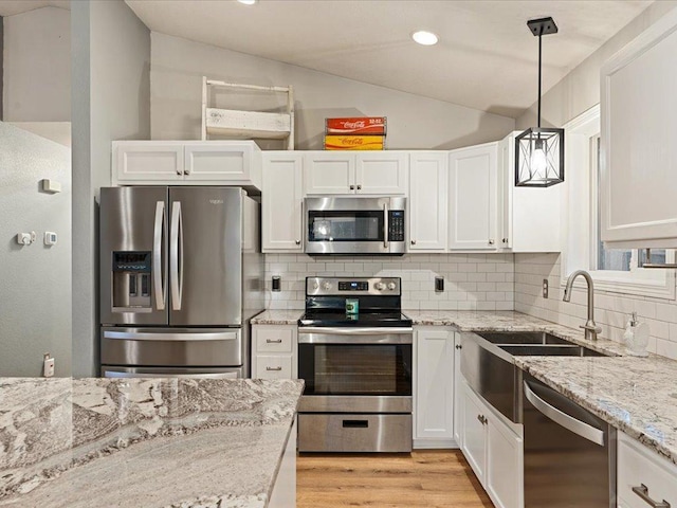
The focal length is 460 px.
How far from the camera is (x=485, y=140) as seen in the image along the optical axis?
3.69 metres

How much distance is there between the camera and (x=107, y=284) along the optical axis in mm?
2795

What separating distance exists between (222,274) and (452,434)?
1841 mm

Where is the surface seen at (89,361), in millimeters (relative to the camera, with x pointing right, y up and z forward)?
(-1493, -643, 2771)

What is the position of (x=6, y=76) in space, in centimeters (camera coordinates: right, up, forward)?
(-259, 138, 361)

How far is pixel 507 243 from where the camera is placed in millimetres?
3047

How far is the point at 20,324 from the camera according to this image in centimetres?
355

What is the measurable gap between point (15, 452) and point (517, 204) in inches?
112

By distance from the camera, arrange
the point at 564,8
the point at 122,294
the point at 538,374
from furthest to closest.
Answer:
the point at 122,294, the point at 564,8, the point at 538,374

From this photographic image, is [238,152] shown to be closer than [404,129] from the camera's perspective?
Yes

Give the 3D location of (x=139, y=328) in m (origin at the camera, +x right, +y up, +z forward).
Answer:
(-1.21, -0.45, 2.81)

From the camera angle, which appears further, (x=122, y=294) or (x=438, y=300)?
(x=438, y=300)

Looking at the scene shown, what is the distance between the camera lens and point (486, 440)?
96.8 inches

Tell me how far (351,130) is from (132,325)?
77.8 inches

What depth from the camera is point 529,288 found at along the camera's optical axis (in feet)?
11.2

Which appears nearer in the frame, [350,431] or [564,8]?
[564,8]

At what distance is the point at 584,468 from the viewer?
143 centimetres

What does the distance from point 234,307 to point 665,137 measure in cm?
229

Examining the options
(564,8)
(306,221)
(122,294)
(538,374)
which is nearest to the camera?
(538,374)

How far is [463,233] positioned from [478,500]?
1.69m

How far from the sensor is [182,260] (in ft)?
9.22

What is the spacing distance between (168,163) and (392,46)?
164 centimetres

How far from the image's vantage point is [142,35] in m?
3.48
